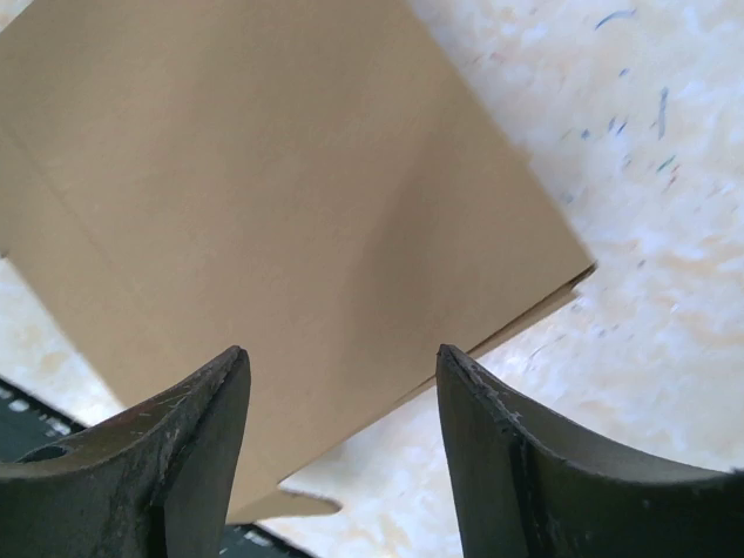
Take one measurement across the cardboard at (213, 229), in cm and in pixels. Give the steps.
Physical size ≈ 23.0 cm
Edge pixels: (77, 345), (434, 44)
Apparent size = √((434 − 77)² + (345 − 44)²) = 467 px
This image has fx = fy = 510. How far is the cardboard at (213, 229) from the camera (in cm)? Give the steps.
Distance = focal length × physical size ÷ apparent size = 510 × 23.0 ÷ 467 = 25.1 cm
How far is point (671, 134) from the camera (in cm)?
26.2
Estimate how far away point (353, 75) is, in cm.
22.1
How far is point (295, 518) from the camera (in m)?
0.330
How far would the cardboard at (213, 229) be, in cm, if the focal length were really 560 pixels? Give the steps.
Distance = focal length × physical size ÷ apparent size = 560 × 23.0 ÷ 467 = 27.6 cm
